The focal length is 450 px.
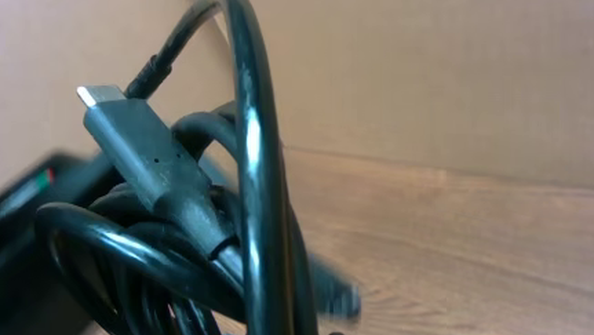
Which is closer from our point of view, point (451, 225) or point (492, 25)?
point (492, 25)

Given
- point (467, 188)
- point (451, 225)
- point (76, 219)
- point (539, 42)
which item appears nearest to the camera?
point (76, 219)

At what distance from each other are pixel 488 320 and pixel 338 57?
18.35 inches

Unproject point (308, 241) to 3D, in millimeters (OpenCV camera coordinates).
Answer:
(21, 131, 783)

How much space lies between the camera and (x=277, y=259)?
0.227ft

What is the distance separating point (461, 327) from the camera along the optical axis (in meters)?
0.533

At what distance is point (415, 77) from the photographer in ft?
2.230

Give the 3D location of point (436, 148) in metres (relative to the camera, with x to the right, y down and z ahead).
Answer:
(0.236, -0.032, 0.750)

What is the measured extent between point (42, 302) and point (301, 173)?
84.2cm

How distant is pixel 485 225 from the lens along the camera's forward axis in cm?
63.5

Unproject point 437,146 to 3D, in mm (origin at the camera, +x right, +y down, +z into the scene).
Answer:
(237, -34, 745)

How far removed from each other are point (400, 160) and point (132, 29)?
0.565 m

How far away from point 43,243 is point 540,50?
0.566m

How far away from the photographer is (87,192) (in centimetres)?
12.8

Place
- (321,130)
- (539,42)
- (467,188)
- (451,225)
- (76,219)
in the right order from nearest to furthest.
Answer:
(76,219), (539,42), (451,225), (467,188), (321,130)

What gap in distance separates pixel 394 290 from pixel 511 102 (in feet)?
0.993

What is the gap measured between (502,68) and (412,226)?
0.267 m

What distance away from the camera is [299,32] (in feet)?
2.548

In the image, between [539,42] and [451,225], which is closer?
[539,42]

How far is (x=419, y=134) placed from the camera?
75.2cm

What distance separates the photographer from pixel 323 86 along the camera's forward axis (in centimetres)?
83.2

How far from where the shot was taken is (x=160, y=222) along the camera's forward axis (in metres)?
0.109

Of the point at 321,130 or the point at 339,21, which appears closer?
the point at 339,21
